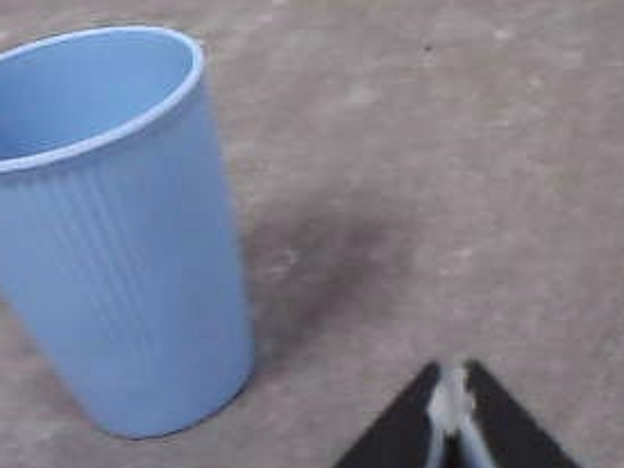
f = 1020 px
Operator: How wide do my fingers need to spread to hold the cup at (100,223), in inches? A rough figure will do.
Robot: 3
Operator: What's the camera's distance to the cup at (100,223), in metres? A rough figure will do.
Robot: 0.26
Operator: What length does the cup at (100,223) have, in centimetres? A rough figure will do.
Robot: 12
